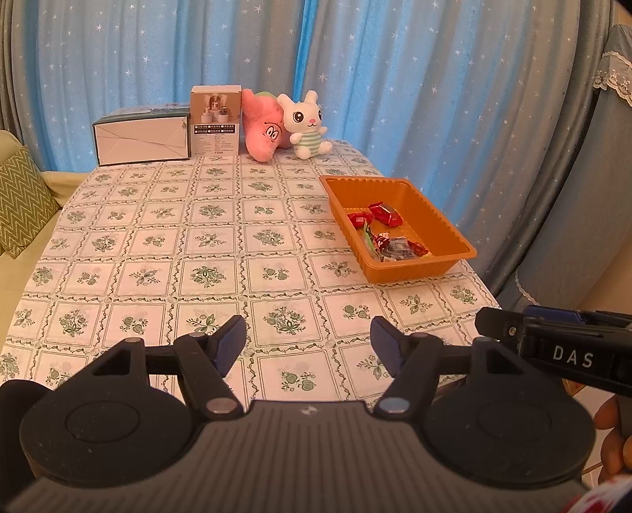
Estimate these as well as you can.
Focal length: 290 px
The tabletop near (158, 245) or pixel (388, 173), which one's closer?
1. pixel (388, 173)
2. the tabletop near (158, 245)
2
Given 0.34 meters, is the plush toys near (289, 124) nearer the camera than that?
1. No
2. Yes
1
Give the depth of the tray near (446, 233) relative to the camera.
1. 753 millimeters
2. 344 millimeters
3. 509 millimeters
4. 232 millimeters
3
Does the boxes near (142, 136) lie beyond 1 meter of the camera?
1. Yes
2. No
2
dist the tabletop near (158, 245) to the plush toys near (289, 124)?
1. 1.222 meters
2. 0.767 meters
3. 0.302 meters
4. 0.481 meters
4
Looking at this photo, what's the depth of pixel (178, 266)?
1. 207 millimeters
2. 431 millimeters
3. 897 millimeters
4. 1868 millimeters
2
